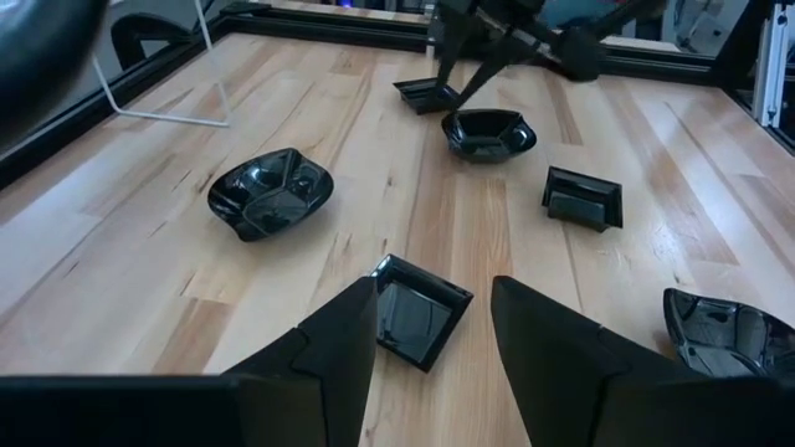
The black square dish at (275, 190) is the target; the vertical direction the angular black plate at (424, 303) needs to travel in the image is up.
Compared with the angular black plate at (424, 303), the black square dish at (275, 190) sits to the left in the photo.
